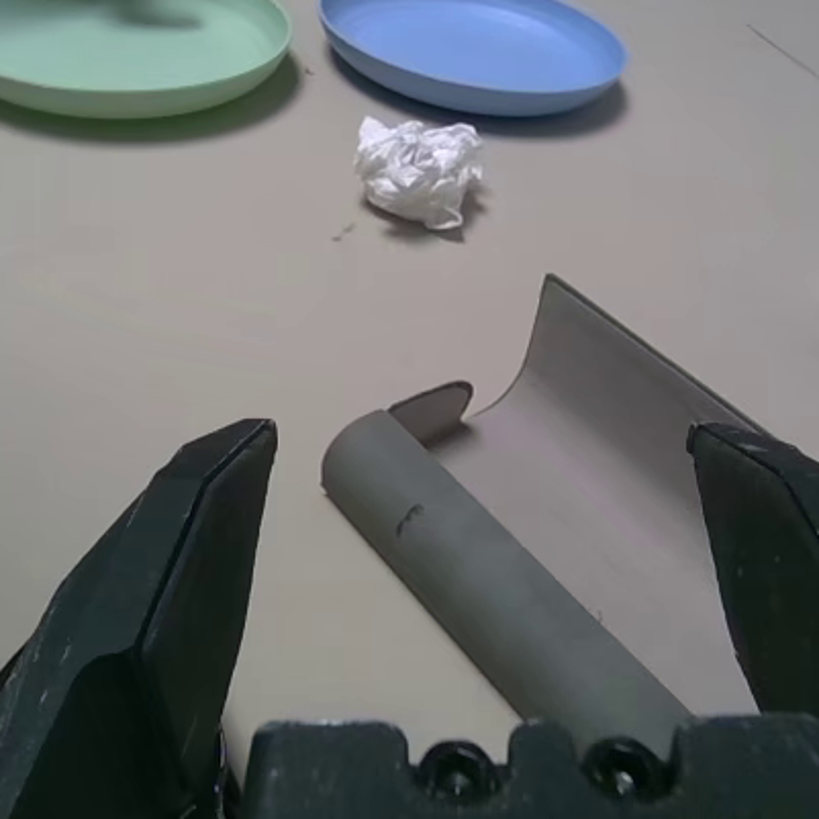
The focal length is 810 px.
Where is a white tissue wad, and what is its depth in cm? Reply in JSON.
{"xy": [415, 170], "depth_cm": 32.9}
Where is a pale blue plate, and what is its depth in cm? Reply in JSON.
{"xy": [456, 41], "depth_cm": 50.8}
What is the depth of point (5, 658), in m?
0.189
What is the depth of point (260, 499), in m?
0.115
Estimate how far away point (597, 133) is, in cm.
45.2
